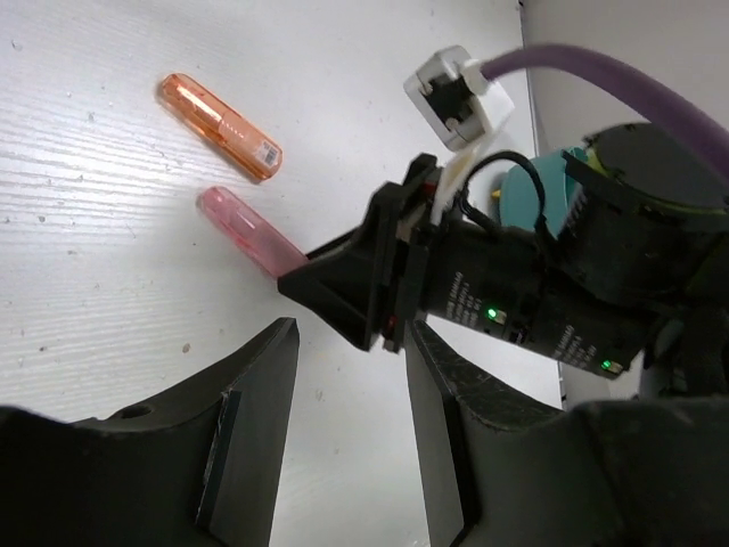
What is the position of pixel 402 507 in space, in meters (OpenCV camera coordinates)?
(0.030, 0.198, 0.385)

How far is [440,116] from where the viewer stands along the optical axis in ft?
0.64

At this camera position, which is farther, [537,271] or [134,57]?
[134,57]

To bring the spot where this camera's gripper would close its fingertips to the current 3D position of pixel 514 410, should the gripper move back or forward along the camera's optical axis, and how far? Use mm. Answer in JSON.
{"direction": "back", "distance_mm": 78}

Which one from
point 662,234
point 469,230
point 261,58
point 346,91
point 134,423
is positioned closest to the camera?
point 134,423

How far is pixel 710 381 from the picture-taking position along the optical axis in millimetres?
170

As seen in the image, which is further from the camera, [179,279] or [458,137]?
[179,279]

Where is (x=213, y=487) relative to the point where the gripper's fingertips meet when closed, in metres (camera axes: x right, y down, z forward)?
(-0.018, 0.017, -0.080)

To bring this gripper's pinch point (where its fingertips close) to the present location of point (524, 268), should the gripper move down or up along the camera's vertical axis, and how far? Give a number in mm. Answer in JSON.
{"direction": "up", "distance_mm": 22}

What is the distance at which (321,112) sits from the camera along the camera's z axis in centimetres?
35.9

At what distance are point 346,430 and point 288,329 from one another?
0.24 metres

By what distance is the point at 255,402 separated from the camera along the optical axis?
0.10 metres

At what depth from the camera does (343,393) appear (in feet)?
1.14

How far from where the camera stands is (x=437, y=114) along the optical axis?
0.19 meters

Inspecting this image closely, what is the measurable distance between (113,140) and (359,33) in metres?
0.26

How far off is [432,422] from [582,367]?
157mm

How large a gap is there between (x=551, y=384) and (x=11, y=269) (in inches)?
25.20

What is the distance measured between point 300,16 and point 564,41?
0.57 meters

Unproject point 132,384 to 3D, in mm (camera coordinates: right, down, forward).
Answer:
(-126, 56, 237)

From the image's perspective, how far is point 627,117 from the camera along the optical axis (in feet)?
2.24

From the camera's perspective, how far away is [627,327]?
19.8 cm

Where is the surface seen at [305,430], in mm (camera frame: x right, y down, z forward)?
(-44, 107, 318)

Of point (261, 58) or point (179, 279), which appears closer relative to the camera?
point (179, 279)

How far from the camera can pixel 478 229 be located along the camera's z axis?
0.23 metres

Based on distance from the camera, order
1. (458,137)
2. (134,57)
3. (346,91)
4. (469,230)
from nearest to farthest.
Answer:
(458,137) → (469,230) → (134,57) → (346,91)

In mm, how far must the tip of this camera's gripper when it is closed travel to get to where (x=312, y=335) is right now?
186

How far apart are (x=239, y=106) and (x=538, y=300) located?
0.757ft
